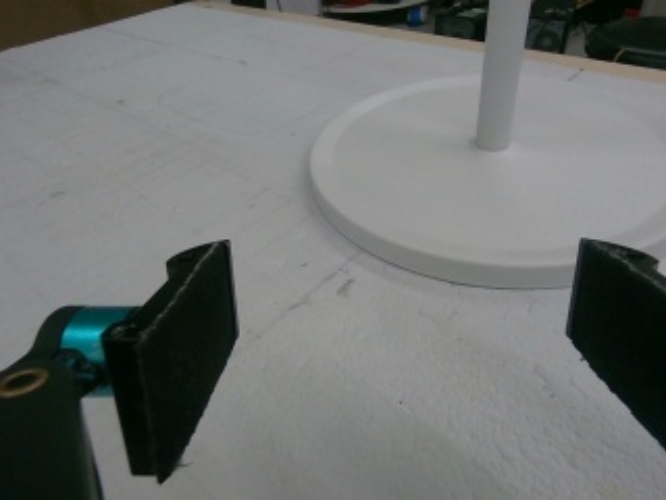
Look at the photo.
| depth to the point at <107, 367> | 7 centimetres |
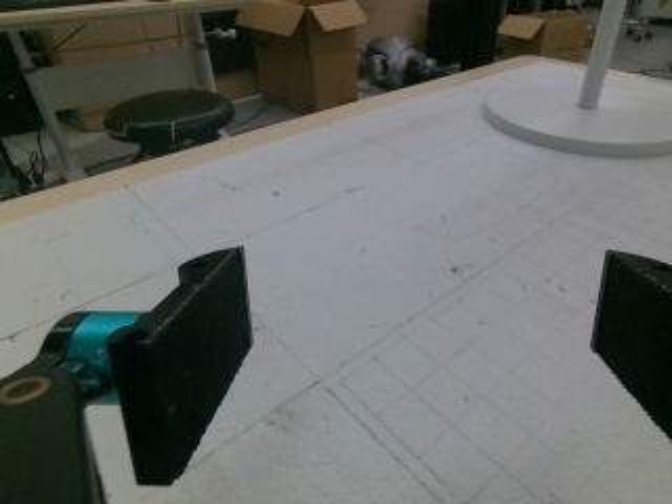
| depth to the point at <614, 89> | 49 centimetres |
